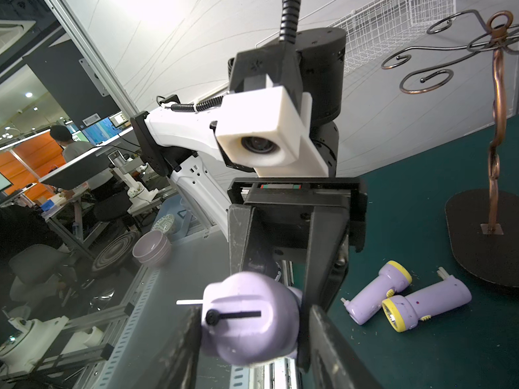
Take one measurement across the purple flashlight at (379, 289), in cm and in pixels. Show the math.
Real span ~ 12.6 cm
Opposite edges: (349, 313), (405, 269)
Apparent span = sqrt((405 - 349)**2 + (313 - 269)**2) = 71 px
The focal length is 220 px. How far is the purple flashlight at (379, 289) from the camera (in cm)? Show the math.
Depth = focal length * real span / apparent span = 220 * 12.6 / 71 = 39.0 cm
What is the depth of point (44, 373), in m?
0.615
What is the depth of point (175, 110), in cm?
36.3
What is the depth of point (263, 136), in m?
0.094
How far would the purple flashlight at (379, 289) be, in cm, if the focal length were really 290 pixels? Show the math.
Depth = focal length * real span / apparent span = 290 * 12.6 / 71 = 51.5 cm
